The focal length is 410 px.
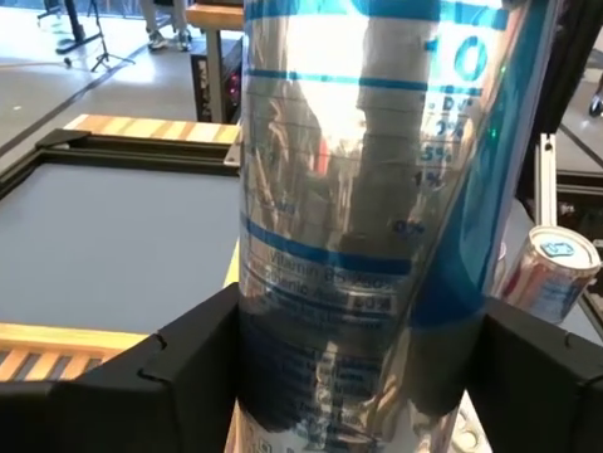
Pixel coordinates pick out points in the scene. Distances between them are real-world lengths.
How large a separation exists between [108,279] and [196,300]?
10.3 cm

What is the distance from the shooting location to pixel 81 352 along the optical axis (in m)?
0.356

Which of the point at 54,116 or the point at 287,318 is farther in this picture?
the point at 54,116

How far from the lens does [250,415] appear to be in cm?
8.9

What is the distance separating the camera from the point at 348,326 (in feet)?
0.236

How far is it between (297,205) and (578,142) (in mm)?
3407

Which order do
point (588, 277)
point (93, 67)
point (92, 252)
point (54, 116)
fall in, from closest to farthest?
point (588, 277), point (92, 252), point (54, 116), point (93, 67)

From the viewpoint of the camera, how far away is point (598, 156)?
2625mm

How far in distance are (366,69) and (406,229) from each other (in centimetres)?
2.6

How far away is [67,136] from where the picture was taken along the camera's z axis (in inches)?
27.02

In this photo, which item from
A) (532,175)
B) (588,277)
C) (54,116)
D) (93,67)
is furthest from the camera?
(93,67)

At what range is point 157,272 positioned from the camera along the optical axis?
45.5 cm

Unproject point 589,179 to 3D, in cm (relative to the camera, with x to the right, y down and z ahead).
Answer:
(47.5, -7.7, 65.4)

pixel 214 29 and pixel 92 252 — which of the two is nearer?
pixel 92 252

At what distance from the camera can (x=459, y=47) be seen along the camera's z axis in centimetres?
5.9

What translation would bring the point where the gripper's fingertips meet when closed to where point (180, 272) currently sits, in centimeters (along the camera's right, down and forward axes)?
(-14.8, 3.1, 34.8)

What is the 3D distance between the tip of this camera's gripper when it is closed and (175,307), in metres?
0.340

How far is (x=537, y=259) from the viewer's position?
301 millimetres

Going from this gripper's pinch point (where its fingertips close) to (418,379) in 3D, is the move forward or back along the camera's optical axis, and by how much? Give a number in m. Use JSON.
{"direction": "back", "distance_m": 0.033}

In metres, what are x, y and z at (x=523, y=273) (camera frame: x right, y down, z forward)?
(0.175, 0.037, 0.316)

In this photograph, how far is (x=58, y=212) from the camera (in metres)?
0.544

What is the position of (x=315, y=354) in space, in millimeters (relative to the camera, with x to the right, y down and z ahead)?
(3, 24, 75)

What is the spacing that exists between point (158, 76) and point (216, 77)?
1.906m

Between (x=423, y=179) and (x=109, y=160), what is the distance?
676 millimetres

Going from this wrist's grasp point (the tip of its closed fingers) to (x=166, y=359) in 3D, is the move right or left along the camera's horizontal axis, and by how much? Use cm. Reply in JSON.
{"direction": "left", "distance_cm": 3.4}

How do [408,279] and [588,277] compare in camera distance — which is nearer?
[408,279]
